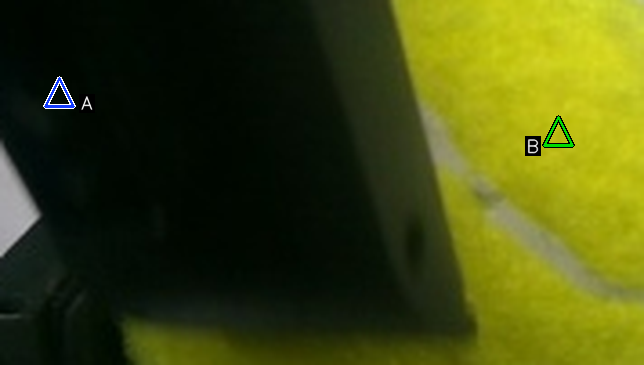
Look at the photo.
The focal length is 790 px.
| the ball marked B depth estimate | 49 mm |
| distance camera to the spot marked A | 42 mm |
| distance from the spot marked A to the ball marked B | 30 mm |
